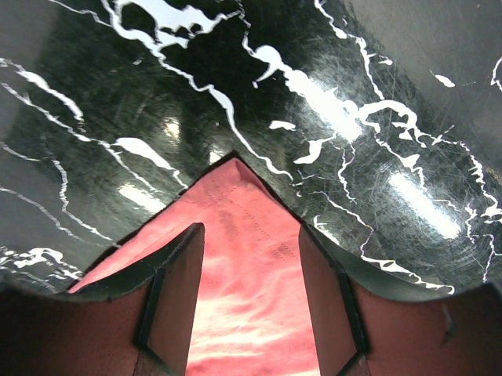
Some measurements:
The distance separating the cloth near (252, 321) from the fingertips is 12.0 cm.
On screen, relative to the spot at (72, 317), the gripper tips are higher.
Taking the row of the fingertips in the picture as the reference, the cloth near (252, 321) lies below it.
